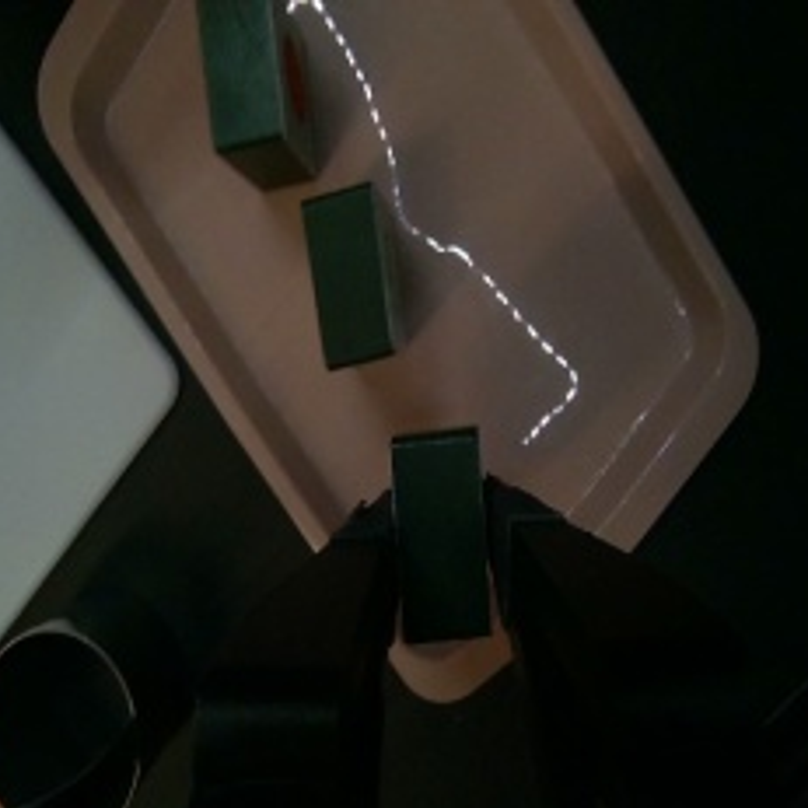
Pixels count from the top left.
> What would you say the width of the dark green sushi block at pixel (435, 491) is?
19 mm.
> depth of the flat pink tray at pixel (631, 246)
185 mm.
